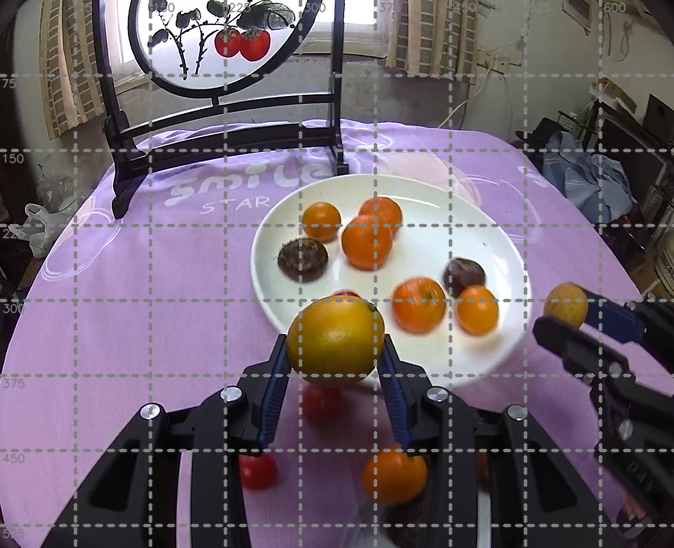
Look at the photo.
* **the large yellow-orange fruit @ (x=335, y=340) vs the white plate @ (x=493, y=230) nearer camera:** The large yellow-orange fruit.
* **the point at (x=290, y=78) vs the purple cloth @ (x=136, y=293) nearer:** The purple cloth @ (x=136, y=293).
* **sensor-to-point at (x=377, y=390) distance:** 18 centimeters.
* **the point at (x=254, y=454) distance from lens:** 6 centimeters.
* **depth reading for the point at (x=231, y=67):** 26 centimeters.
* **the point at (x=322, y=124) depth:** 47 centimeters.
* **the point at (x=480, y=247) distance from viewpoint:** 27 centimeters.
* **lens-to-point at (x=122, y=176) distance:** 31 centimeters.
